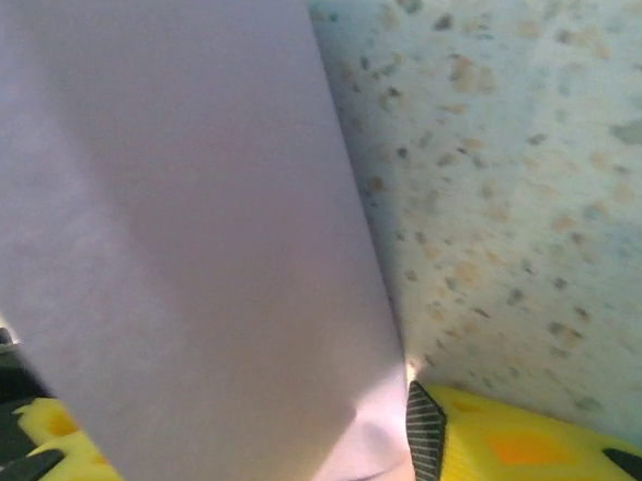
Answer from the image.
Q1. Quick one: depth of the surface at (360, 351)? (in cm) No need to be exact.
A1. About 9 cm.

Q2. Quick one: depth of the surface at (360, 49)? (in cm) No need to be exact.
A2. About 8 cm.

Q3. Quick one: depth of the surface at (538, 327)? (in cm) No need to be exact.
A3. About 7 cm.

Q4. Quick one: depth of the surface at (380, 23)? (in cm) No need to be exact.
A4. About 8 cm.

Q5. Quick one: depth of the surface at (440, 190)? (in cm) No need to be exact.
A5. About 8 cm.

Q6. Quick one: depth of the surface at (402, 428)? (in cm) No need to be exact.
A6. About 10 cm.

